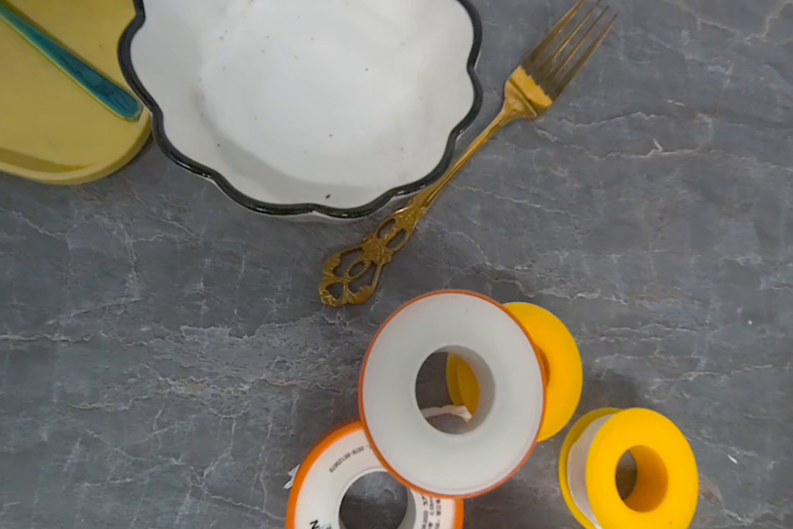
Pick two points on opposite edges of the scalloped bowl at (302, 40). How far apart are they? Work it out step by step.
Real size ~ 13.6 cm
Edges: (132, 21), (475, 78)
Size in the image = sqrt((475 - 132)**2 + (78 - 21)**2) = 348 px
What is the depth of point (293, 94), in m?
0.220
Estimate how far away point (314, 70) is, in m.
0.223
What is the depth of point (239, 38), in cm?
21.9
